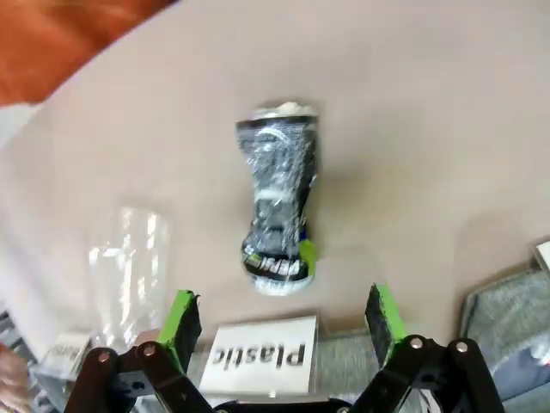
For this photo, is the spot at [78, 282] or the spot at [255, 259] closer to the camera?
I'd say the spot at [255, 259].
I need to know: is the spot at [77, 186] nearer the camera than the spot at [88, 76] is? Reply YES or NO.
NO
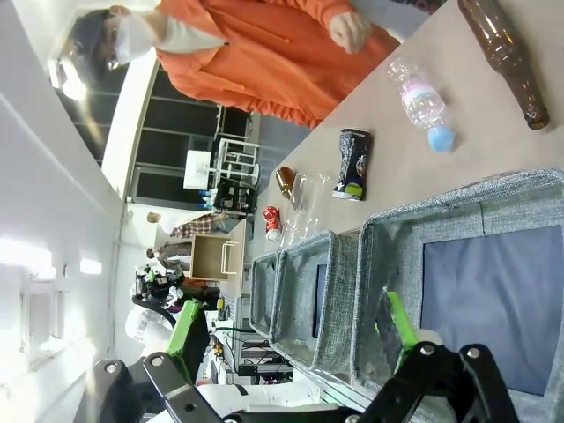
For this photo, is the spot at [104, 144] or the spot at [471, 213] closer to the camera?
I'd say the spot at [471, 213].
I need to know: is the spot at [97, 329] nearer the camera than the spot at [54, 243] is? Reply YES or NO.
NO
